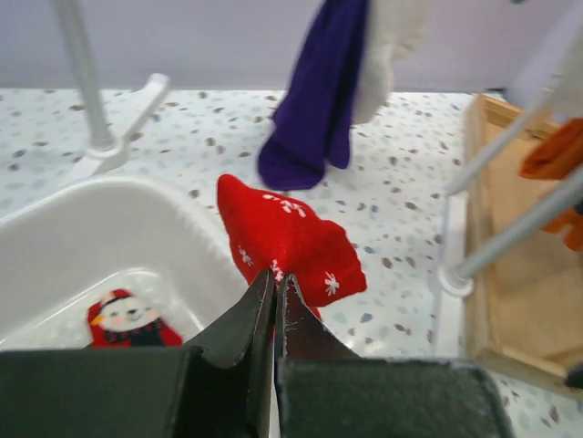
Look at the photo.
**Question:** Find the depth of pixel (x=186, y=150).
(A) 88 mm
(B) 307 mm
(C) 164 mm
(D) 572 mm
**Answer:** D

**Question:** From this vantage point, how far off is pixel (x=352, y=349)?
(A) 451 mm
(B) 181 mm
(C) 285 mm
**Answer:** A

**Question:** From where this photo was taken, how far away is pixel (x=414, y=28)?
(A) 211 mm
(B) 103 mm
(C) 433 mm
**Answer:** C

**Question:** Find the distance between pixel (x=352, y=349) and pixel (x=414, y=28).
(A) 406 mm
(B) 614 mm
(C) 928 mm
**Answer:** A

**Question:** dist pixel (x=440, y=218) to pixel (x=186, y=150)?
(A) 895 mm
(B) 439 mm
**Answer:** B

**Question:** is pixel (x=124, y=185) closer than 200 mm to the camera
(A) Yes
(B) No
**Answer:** B

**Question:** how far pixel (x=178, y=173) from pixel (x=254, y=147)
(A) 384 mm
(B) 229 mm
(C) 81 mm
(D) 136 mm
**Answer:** D

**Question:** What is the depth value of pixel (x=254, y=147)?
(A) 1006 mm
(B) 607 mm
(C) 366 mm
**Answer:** B

